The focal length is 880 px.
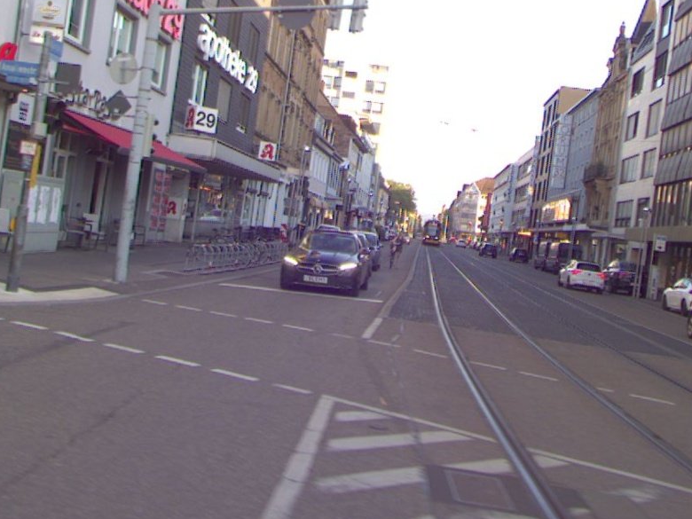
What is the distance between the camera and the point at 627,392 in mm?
10208

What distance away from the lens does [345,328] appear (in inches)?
501

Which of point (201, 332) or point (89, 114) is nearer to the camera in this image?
point (201, 332)

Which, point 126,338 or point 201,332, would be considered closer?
point 126,338

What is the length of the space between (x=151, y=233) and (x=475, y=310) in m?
13.5

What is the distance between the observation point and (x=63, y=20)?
1809 centimetres

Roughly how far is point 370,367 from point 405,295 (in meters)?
10.7

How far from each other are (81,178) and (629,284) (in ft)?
102

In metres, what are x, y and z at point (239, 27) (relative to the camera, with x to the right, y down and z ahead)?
(-4.49, -9.39, 36.56)

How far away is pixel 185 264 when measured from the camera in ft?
73.0

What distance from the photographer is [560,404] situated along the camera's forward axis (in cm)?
878

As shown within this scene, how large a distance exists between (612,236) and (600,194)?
8.43 metres

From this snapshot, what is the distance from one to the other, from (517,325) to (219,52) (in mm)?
20178

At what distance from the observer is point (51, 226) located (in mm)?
19671

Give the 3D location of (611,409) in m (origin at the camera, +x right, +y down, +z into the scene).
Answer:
(2.70, 1.46, 8.93)

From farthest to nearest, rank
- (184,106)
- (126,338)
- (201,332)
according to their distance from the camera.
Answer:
(184,106)
(201,332)
(126,338)

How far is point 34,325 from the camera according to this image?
929cm

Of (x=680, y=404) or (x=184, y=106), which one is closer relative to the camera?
(x=680, y=404)

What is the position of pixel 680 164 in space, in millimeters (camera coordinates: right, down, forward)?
(19451, -5334, 50423)

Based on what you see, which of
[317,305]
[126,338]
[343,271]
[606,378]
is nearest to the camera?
[126,338]

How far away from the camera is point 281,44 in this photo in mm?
46489

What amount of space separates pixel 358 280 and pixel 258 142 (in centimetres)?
2265

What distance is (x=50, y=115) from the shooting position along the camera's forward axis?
41.9ft
